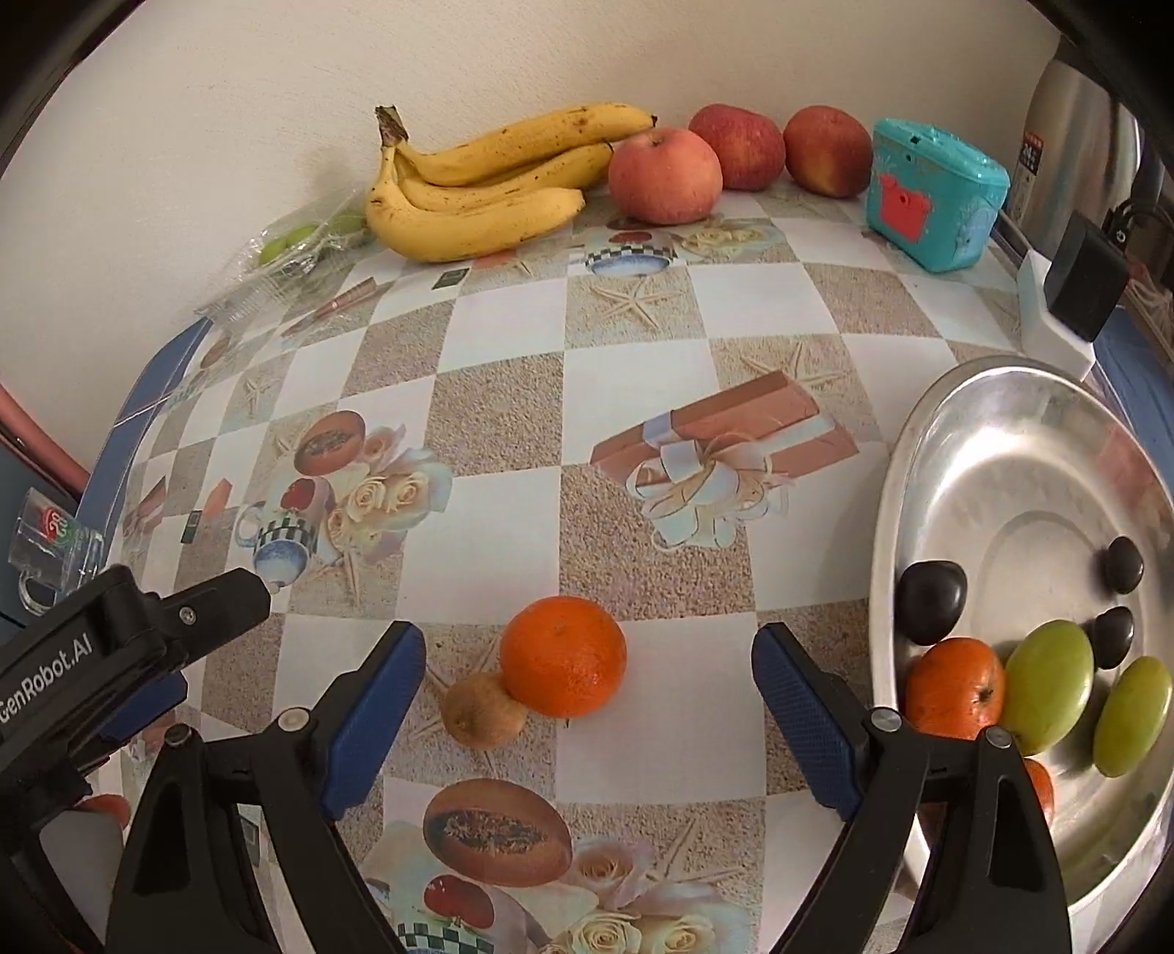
> Looking at the picture, what's the actual width of the orange at column 564, row 654? Use centimeters.
3.5 cm
> Between the orange at column 564, row 654 and the teal toy box, which is nearer the lens?
the orange
